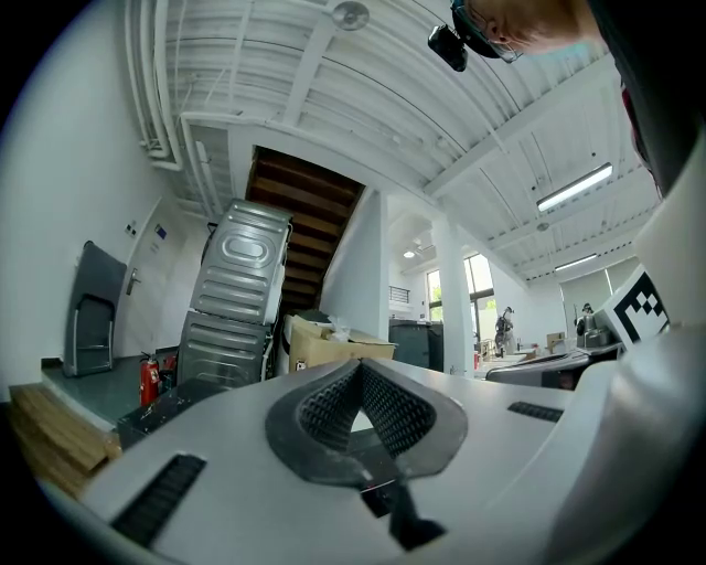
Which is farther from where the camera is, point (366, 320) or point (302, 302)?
point (302, 302)

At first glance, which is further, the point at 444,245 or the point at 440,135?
the point at 444,245

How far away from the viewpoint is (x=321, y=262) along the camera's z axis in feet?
7.638

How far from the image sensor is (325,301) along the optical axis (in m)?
2.515

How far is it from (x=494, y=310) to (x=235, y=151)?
6.024 metres

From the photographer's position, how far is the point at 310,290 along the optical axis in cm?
255.0

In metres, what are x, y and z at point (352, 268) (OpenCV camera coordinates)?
(-0.027, -0.127, 1.925)

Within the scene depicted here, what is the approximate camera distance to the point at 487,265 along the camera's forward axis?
4028 millimetres

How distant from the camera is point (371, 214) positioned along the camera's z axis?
1800mm

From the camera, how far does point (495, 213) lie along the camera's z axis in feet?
6.705

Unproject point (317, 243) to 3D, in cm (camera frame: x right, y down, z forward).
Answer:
(-49.3, -47.7, 212.2)

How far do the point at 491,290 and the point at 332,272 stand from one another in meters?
4.449

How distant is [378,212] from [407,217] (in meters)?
1.467

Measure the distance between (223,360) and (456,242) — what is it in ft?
7.845

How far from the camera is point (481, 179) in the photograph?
5.182ft

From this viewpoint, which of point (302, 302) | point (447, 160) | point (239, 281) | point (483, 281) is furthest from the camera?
point (483, 281)

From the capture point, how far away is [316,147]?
1.206 meters

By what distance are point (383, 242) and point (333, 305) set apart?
43.79 inches

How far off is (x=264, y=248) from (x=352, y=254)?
1.167 meters

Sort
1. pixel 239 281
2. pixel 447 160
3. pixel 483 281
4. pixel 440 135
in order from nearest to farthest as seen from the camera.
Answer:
pixel 239 281, pixel 440 135, pixel 447 160, pixel 483 281

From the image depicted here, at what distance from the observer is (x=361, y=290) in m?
1.616

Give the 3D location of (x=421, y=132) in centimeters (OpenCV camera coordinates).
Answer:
(64.4, -141.0, 122.3)

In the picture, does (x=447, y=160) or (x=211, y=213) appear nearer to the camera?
(x=447, y=160)
